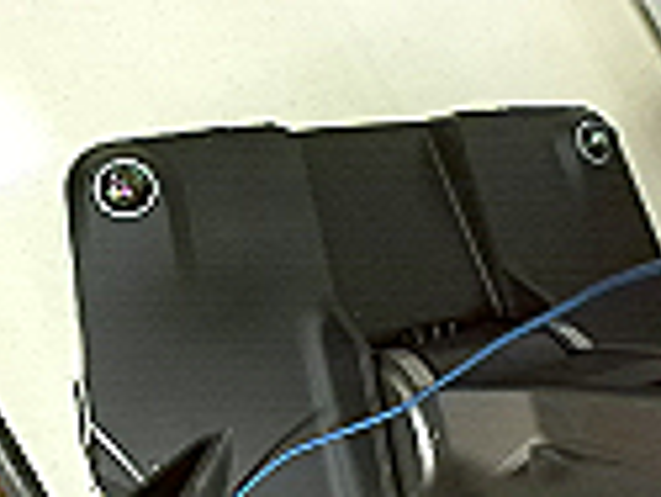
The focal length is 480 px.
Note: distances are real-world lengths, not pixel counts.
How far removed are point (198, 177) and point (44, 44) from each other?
462 mm

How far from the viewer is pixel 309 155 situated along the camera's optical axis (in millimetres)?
516

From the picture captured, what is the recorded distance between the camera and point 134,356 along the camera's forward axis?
38.8 centimetres

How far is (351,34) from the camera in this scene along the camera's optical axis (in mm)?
874

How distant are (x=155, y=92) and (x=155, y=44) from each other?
0.266ft

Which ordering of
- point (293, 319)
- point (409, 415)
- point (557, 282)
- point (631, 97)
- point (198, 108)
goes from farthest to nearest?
point (631, 97) > point (198, 108) > point (557, 282) > point (293, 319) > point (409, 415)

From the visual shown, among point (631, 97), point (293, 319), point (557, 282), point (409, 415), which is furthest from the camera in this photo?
point (631, 97)

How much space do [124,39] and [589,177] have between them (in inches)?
27.13

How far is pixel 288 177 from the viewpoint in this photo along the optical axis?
459 mm

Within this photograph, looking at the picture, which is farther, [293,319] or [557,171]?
[557,171]

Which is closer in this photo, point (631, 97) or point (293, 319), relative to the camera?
point (293, 319)

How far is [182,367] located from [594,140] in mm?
537

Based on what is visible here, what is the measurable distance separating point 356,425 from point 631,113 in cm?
103.6

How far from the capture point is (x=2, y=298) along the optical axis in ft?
2.02

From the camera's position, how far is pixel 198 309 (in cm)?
40.8

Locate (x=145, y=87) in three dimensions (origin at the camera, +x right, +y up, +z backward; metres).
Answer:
(-0.289, 0.252, -0.733)

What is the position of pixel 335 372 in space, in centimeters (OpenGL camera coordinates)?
(0.4, -10.4, -40.2)

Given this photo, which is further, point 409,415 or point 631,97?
point 631,97

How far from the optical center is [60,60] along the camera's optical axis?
695 millimetres

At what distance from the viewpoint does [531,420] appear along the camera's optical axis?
11.56 inches

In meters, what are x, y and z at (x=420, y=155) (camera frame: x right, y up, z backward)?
(0.103, 0.107, -0.562)

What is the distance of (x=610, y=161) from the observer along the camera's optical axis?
0.60 m

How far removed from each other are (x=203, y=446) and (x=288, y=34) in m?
0.83
